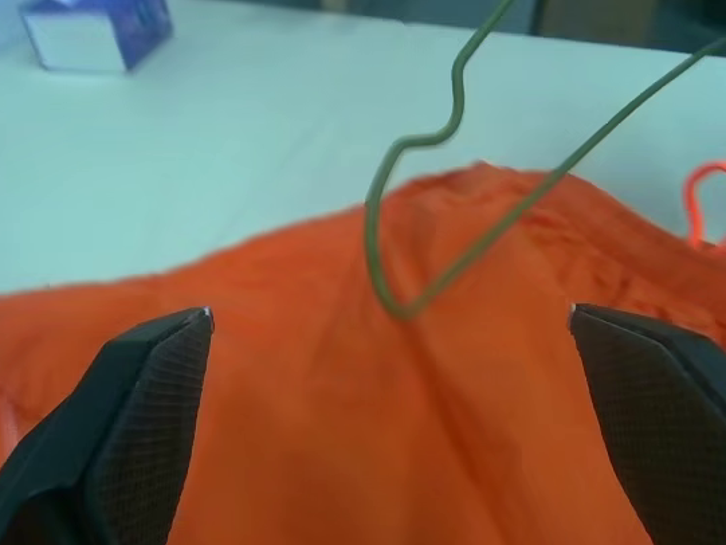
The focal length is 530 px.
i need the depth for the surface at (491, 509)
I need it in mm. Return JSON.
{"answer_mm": 192}
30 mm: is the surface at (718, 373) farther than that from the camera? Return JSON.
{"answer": true}
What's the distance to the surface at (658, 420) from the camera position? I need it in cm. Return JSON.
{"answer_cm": 8}
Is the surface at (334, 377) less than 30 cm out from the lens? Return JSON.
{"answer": true}
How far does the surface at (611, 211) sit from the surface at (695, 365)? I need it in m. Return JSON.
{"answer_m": 0.25}
